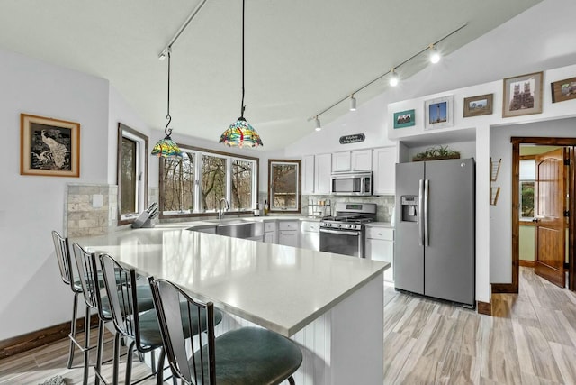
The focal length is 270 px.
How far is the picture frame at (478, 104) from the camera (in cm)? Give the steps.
Edges: (463, 107), (493, 103)
Physical size: about 34.6 cm
Size in the image = sqrt((493 - 463)^2 + (107 - 103)^2) = 30 px
Distance from the camera = focal length * physical size / size in the image = 270 * 34.6 / 30 = 311.4 cm
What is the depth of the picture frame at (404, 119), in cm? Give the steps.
Edges: (393, 119), (415, 119)
Physical size: about 29.7 cm
Size in the image = 415 - 393 = 22 px
Distance from the camera = focal length * physical size / size in the image = 270 * 29.7 / 22 = 364.5 cm
